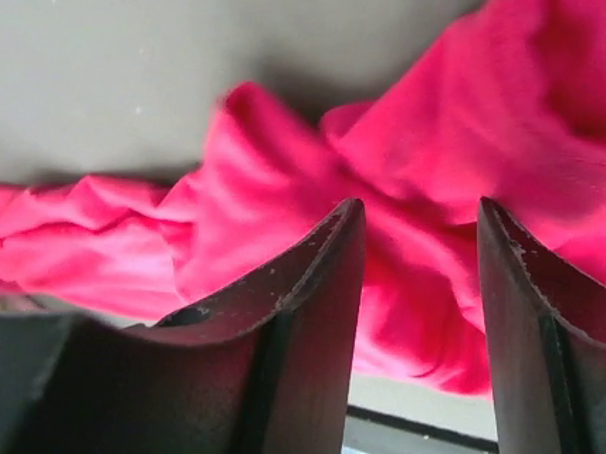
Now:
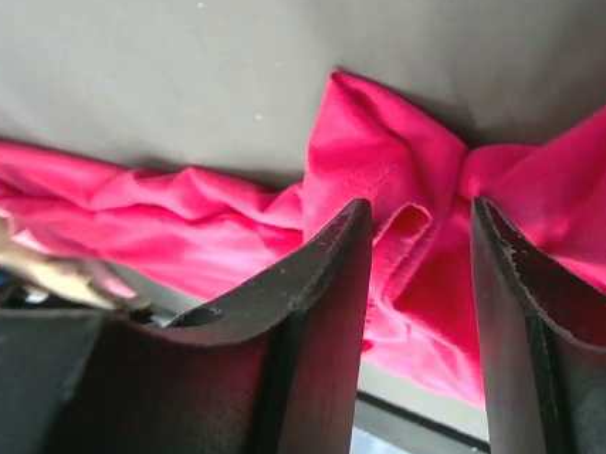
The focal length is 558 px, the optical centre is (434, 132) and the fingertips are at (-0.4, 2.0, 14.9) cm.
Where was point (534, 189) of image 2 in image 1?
[376, 141]
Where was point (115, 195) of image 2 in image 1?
[20, 217]
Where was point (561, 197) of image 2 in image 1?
[406, 144]
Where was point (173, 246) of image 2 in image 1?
[90, 262]
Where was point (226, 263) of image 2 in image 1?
[140, 271]
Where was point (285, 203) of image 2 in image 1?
[178, 195]
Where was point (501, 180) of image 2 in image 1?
[347, 138]
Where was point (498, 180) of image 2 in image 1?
[344, 139]
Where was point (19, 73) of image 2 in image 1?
out of view
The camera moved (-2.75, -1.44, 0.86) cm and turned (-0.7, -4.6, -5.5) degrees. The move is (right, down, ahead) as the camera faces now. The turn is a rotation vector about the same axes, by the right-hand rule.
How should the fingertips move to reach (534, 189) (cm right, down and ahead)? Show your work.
In image 1: (376, 141)
Lens distortion: small
Without the rotation = (376, 141) rotated by (0.7, 4.6, 5.5) degrees = (421, 131)
Disparity in x = 421 − 534 = -113 px
Pixels from centre = 421 − 434 = -13 px
Depth = (focal length × move right − pixels from centre × move ahead) / disparity = (558 × (-2.75) − (-13) × 0.86) / (-113) = (-1534.5 − (-11.18)) / (-113) = -1523.32 / (-113) = 13.5 cm
Right of the camera = (x − centre x) × depth / focal length = (534 − 434) × 13.5 / 558 = 2.4 cm
Down from the camera = (y − centre y) × depth / focal length = (189 − 132) × 13.5 / 558 = 1.4 cm
Offset = (right, down, depth) − fingertips = (2.4, 1.4, 13.5) − (-0.4, 2.0, 14.9) = (2.8, -0.6, -1.4) cm
Between the fingers? maybe
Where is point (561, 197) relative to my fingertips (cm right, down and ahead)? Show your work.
In image 1: (406, 144)
Lens distortion: small
Without the rotation = (406, 144) rotated by (0.7, 4.6, 5.5) degrees = (450, 137)
Disparity in x = 450 − 561 = -111 px
Pixels from centre = 450 − 434 = 16 px
Depth = (focal length × move right − pixels from centre × move ahead) / disparity = (558 × (-2.75) − 16 × 0.86) / (-111) = (-1534.5 − 13.76) / (-111) = -1548.26 / (-111) = 13.9 cm
Right of the camera = (x − centre x) × depth / focal length = (561 − 434) × 13.9 / 558 = 3.2 cm
Down from the camera = (y − centre y) × depth / focal length = (197 − 132) × 13.9 / 558 = 1.6 cm
Offset = (right, down, depth) − fingertips = (3.2, 1.6, 13.9) − (-0.4, 2.0, 14.9) = (3.6, -0.4, -1.0) cm
Between the fingers? maybe
